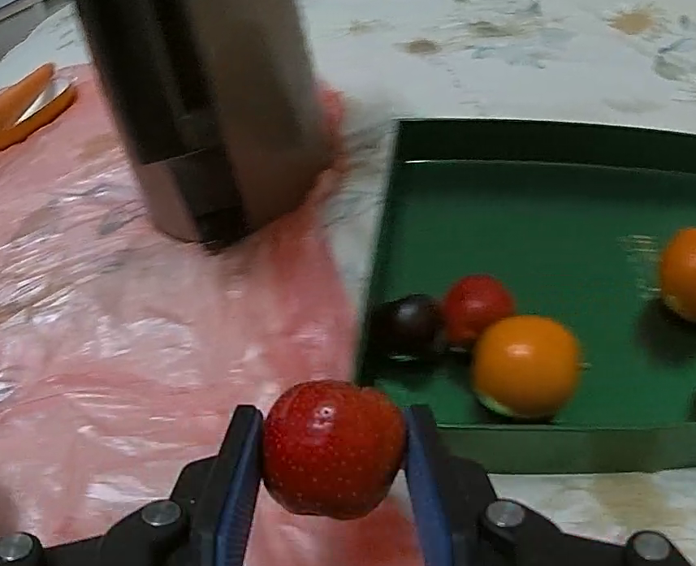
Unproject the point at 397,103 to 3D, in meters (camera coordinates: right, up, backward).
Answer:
(0.040, 0.144, -0.382)

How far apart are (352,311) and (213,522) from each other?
0.503 feet

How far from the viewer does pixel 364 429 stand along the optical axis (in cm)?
10.3

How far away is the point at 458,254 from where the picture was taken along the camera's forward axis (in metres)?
0.259

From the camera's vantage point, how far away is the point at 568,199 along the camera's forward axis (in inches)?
11.05

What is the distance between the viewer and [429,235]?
271 mm

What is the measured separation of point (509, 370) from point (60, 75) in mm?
711

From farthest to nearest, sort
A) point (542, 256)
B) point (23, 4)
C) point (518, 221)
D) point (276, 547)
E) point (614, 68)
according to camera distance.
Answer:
point (23, 4), point (614, 68), point (518, 221), point (542, 256), point (276, 547)

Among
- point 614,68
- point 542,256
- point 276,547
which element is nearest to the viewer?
point 276,547

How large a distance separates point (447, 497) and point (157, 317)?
0.660 ft

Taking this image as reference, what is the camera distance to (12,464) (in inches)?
6.76

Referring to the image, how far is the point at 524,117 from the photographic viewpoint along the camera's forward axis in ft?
1.129

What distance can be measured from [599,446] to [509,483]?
36 millimetres

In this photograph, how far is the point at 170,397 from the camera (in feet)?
0.658

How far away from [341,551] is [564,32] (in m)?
0.560

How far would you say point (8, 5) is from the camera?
1.579 metres

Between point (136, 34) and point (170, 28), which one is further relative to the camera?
point (170, 28)

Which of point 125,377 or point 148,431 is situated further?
point 125,377

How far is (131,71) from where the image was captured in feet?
0.586

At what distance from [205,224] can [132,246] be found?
0.057 metres

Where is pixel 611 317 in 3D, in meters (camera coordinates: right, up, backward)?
(0.126, -0.016, -0.215)

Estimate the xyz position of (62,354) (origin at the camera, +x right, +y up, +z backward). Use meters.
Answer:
(-0.150, -0.038, -0.231)

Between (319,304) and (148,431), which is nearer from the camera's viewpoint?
(148,431)
